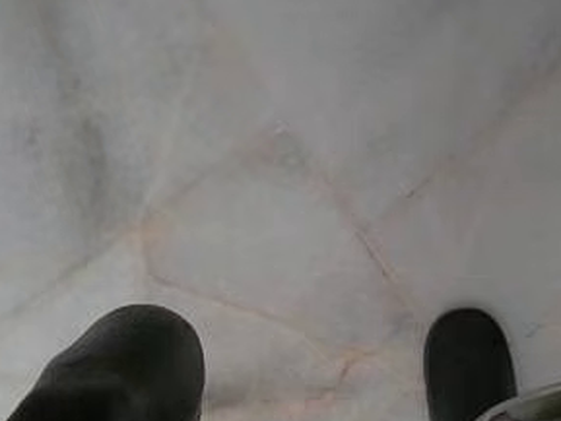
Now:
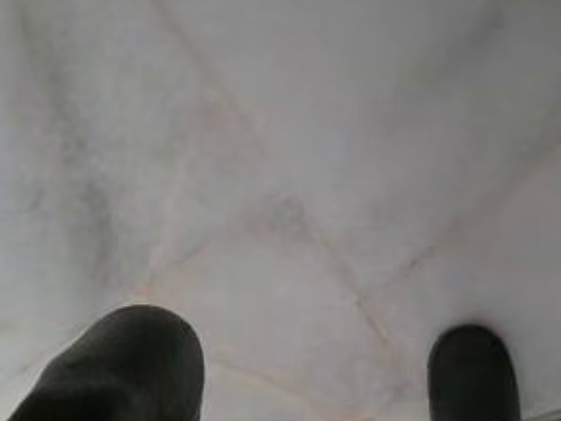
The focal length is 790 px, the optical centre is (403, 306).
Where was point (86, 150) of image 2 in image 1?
[80, 87]
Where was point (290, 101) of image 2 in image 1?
[285, 35]
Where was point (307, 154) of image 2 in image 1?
[303, 87]
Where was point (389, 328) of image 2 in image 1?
[388, 260]
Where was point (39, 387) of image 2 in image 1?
on the gripper
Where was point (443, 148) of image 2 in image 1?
[438, 79]
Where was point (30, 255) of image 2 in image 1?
[24, 194]
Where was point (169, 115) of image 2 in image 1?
[164, 51]
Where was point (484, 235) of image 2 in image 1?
[481, 165]
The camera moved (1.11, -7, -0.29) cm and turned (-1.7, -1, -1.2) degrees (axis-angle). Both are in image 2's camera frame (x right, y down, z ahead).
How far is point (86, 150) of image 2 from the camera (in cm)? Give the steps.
In image 1: (80, 87)
Lens distortion: small
Corrected for the turn = (80, 87) rotated by (1.7, 1, 1.2) degrees = (98, 57)
Parallax in y = 57 − 150 = -93 px
Pixels from centre = 57 − 306 = -249 px
Depth = (focal length × move down − pixels from centre × move ahead) / parallax = (790 × (-7) − (-249) × (-0.29)) / (-93) = (-5530 − 72.21) / (-93) = -5602.21 / (-93) = 60.2 cm
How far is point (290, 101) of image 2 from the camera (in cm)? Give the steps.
In image 1: (285, 35)
Lens distortion: small
Corrected for the turn = (285, 35) rotated by (1.7, 1, 1.2) degrees = (304, 7)
Parallax in y = 7 − 101 = -94 px
Pixels from centre = 7 − 306 = -299 px
Depth = (focal length × move down − pixels from centre × move ahead) / parallax = (790 × (-7) − (-299) × (-0.29)) / (-94) = (-5530 − 86.71) / (-94) = -5616.71 / (-94) = 59.8 cm
